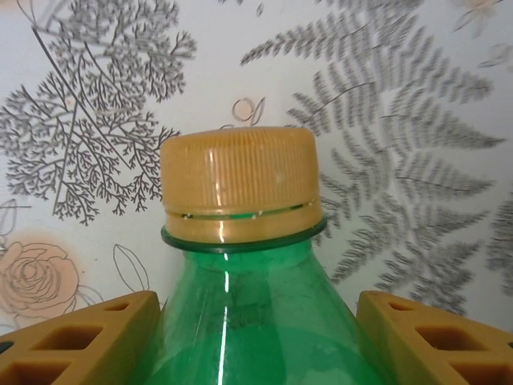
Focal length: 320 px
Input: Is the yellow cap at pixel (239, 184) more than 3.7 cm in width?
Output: no
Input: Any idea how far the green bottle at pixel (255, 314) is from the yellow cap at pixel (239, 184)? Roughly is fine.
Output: Close to 3 cm.
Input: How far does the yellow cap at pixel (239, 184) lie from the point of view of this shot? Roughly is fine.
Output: The depth is 7 cm.
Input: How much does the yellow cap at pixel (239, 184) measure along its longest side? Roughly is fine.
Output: Somewhere around 4 cm.
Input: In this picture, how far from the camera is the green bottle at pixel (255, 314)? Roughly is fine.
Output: It's roughly 7 cm from the lens.
